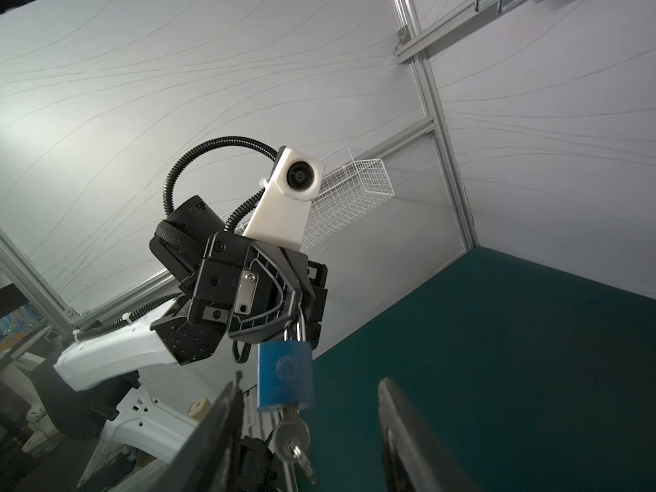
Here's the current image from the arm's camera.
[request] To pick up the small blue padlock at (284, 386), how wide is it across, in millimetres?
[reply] It's about 22 millimetres across.
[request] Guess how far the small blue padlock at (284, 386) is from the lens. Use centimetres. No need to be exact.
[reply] I'd say 11 centimetres.
